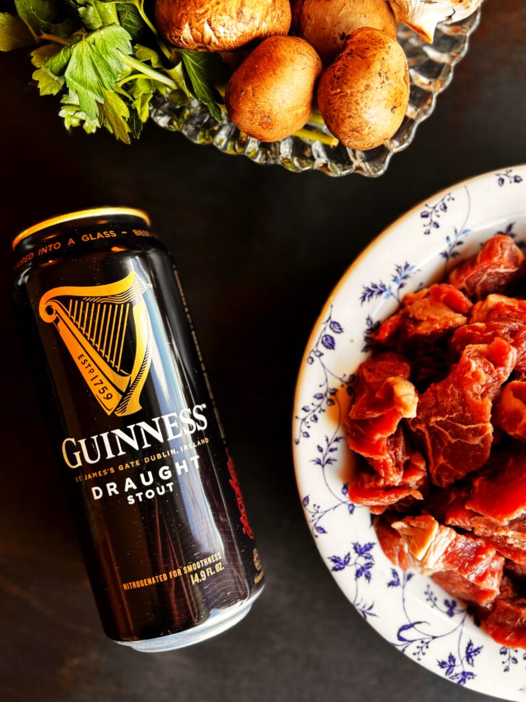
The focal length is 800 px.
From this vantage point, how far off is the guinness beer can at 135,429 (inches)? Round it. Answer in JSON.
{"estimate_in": 12}

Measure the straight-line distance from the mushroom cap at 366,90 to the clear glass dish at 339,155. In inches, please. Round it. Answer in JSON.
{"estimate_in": 2}

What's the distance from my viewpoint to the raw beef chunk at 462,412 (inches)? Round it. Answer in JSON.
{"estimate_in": 12}

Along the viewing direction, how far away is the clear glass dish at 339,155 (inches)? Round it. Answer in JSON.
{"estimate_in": 13}

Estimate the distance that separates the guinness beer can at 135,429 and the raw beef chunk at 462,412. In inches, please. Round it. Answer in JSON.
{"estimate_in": 5}

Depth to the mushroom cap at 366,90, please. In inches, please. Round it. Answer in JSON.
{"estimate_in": 11}

